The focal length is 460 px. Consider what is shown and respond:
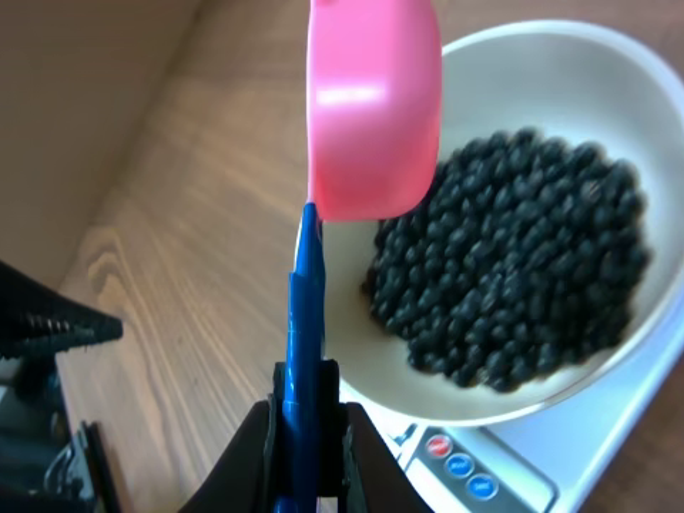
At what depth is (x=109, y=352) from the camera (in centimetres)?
60.0

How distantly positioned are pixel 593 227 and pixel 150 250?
0.55 m

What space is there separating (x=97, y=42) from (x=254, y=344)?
0.63 meters

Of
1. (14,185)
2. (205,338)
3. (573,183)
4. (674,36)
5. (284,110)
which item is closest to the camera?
(573,183)

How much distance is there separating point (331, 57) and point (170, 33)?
808mm

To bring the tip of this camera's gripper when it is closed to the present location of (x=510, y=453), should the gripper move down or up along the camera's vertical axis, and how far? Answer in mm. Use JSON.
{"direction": "down", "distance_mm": 57}

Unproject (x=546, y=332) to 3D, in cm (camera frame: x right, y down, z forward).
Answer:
(8.5, 3.2, 19.7)

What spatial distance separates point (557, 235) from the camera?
21.0 cm

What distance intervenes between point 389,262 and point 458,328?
5.1cm

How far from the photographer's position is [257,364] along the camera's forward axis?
393mm

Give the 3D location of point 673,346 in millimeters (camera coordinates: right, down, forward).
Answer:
(134, 37, 195)

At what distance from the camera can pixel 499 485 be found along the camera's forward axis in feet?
0.72

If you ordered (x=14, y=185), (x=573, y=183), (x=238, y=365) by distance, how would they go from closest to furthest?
(x=573, y=183) → (x=238, y=365) → (x=14, y=185)

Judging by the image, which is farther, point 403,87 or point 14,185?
point 14,185

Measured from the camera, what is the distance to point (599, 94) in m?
0.20

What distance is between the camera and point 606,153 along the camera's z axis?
0.21 meters

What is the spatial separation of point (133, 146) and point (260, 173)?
0.44 m

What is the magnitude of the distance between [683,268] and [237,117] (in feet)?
1.68

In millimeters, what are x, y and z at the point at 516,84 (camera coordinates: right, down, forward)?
(82, -81, 223)

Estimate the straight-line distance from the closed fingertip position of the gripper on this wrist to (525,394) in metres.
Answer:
0.14

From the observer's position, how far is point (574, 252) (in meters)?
0.20

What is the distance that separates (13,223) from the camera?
768 mm

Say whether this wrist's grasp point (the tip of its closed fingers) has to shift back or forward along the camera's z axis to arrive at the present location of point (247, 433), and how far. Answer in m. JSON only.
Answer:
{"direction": "back", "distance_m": 0.019}

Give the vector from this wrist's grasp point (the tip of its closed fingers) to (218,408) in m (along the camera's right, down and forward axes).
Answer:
(-0.105, 0.102, 0.316)

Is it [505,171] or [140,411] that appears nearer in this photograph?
[505,171]

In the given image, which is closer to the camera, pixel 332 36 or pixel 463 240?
pixel 332 36

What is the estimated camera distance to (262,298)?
0.42 meters
